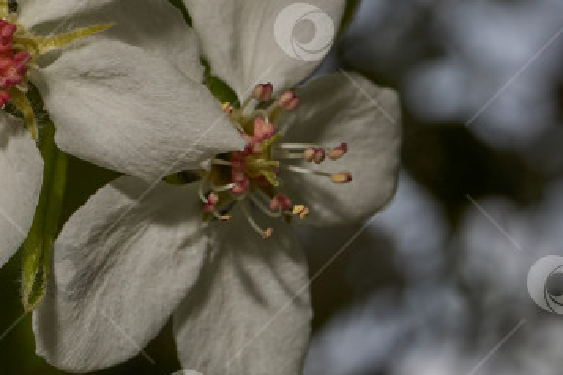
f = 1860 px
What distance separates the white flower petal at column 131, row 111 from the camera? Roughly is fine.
12 cm
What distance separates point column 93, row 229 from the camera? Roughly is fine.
12 cm
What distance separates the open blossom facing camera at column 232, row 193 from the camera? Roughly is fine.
13 cm
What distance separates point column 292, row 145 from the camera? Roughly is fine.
13 cm
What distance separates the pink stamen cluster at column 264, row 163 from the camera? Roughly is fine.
13 cm
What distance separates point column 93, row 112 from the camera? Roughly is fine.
12 cm
